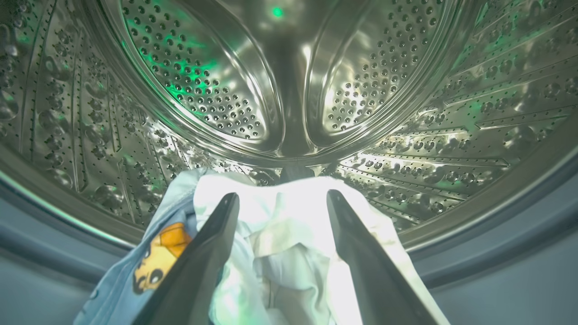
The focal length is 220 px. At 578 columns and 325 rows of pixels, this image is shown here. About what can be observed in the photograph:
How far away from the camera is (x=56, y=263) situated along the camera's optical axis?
0.376 feet

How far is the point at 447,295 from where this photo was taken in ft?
0.410

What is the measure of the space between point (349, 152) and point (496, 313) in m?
0.282

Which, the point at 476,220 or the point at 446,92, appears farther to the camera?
the point at 446,92

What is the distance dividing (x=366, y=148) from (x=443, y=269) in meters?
0.238

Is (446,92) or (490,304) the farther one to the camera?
(446,92)

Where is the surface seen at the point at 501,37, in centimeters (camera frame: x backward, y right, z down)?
(-21.9, 22.5, -12.5)

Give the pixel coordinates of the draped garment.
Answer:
(289,252)

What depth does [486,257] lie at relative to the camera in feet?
0.402

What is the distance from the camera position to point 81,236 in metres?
0.135

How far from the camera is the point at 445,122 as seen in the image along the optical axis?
0.269 m

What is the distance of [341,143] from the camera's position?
380mm

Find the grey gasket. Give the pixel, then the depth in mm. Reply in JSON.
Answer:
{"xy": [496, 252], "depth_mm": 120}

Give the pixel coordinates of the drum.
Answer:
(289, 81)

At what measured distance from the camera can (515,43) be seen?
20.6cm

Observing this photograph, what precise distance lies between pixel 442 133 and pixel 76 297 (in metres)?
0.357

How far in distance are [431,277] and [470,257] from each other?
0.086ft

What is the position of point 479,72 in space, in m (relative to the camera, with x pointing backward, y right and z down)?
(-0.240, 0.217, -0.094)

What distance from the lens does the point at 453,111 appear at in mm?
263
